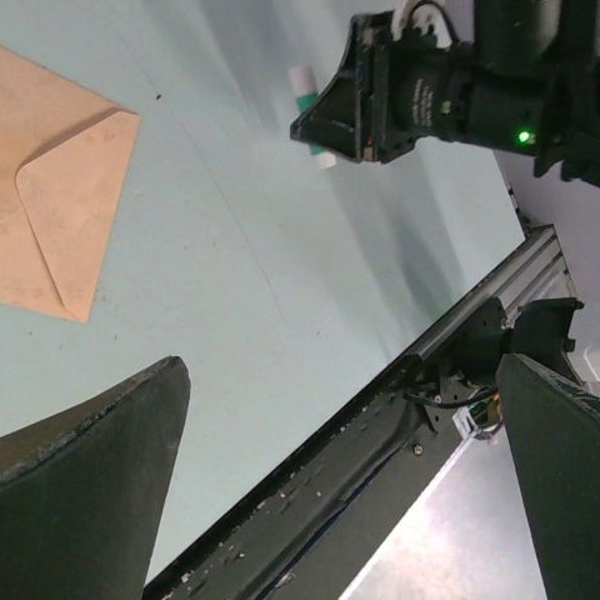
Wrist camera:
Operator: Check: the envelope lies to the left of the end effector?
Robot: yep
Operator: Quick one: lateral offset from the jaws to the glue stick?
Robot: 1.5 inches to the left
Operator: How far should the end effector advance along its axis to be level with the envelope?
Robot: ~7.4 inches
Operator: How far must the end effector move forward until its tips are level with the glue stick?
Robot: ~14.4 inches
